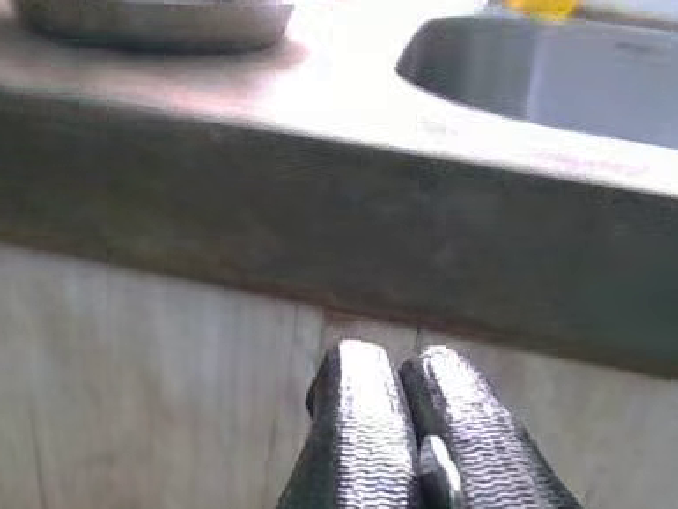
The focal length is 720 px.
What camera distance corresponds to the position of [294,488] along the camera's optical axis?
67 millimetres

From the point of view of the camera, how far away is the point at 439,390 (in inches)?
3.24

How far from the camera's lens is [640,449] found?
13.49 inches

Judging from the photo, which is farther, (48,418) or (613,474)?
(48,418)

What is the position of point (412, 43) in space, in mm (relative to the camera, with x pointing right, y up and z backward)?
(55, 156, -545)

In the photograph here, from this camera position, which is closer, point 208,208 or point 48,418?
point 208,208

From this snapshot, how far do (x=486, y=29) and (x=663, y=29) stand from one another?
0.200 metres

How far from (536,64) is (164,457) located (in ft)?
1.723

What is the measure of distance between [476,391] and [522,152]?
232mm

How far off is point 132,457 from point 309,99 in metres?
0.239

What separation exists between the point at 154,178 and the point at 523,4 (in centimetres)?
52.4

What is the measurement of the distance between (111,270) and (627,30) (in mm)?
572

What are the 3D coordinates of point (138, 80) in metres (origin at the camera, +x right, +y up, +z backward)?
(-0.094, 0.081, -0.341)

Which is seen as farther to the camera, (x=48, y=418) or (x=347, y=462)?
(x=48, y=418)

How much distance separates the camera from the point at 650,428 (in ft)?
1.098

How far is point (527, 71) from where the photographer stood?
723mm

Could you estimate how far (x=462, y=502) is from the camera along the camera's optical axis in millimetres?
63

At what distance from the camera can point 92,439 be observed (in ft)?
1.392

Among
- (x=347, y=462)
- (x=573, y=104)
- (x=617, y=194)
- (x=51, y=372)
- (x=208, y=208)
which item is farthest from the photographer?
(x=573, y=104)

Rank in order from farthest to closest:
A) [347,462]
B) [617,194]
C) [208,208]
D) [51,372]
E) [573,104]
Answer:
[573,104] → [51,372] → [208,208] → [617,194] → [347,462]

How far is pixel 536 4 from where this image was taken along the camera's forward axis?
711mm

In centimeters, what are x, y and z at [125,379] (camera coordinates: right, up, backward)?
(-11.9, -7.0, -39.4)

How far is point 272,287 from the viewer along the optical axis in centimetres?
32.7
